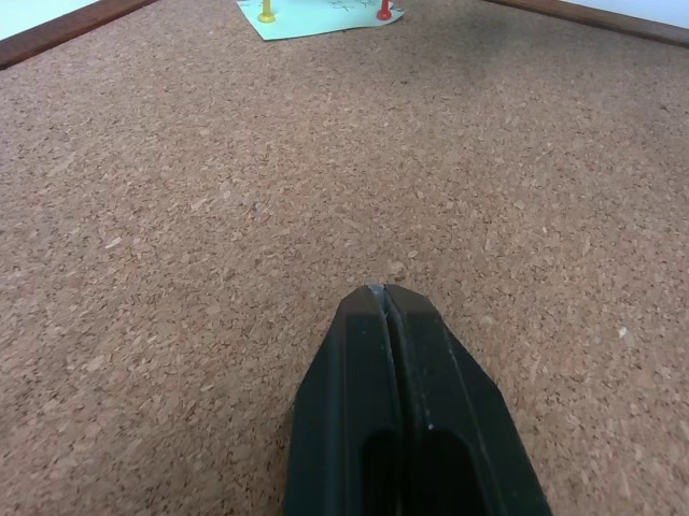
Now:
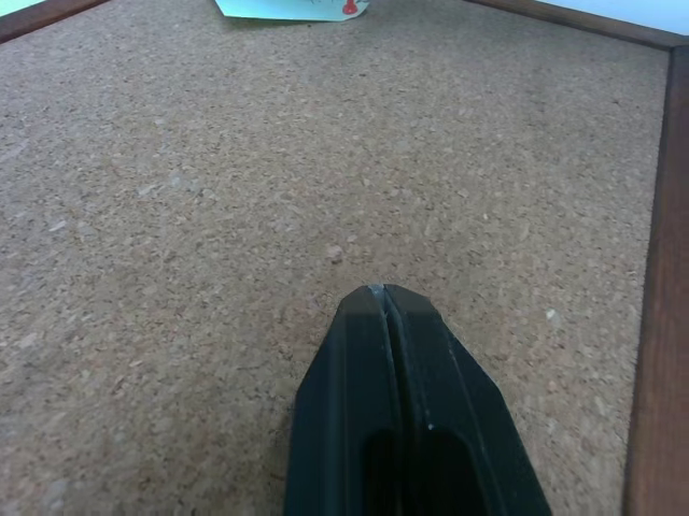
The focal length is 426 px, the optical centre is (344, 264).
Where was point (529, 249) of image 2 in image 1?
[592, 264]
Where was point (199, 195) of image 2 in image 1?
[252, 209]
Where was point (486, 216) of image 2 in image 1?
[545, 229]
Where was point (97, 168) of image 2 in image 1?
[146, 181]
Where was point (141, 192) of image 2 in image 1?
[193, 207]
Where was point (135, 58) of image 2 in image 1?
[172, 67]
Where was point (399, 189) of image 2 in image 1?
[454, 202]
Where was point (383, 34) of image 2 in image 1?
[420, 40]
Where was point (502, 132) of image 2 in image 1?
[551, 141]
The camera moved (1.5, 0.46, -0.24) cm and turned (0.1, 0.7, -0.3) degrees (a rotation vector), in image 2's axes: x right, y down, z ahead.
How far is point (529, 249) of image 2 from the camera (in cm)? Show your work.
In image 1: (592, 264)
Lens distortion: small
Corrected for the turn = (592, 264) rotated by (-0.1, -0.7, 0.3) degrees = (585, 266)
Shift in x = 585 − 529 = 56 px
Pixels from centre = 585 − 344 = 241 px
Depth = (focal length × move right − pixels from centre × move ahead) ÷ shift = (426 × 1.5 − 241 × (-0.24)) ÷ 56 = (639 − (-57.84)) ÷ 56 = 696.84 ÷ 56 = 12.4 cm
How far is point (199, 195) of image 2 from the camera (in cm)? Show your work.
In image 1: (252, 209)
Lens distortion: small
Corrected for the turn = (252, 209) rotated by (-0.1, -0.7, 0.3) degrees = (247, 209)
Shift in x = 247 − 199 = 48 px
Pixels from centre = 247 − 344 = -97 px
Depth = (focal length × move right − pixels from centre × move ahead) ÷ shift = (426 × 1.5 − (-97) × (-0.24)) ÷ 48 = (639 − 23.28) ÷ 48 = 615.72 ÷ 48 = 12.8 cm
